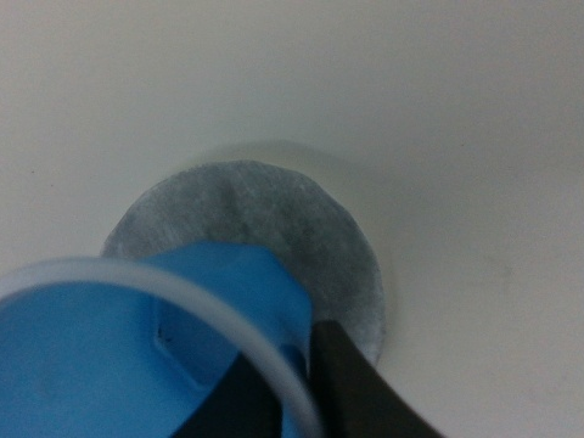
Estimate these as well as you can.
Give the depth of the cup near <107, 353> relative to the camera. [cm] 15.8 centimeters
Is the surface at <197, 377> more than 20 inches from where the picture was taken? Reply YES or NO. NO
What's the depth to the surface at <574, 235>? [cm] 16.7 centimeters
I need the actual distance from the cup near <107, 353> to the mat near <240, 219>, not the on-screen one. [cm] 5.6 centimeters
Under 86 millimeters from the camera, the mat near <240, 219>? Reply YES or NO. NO
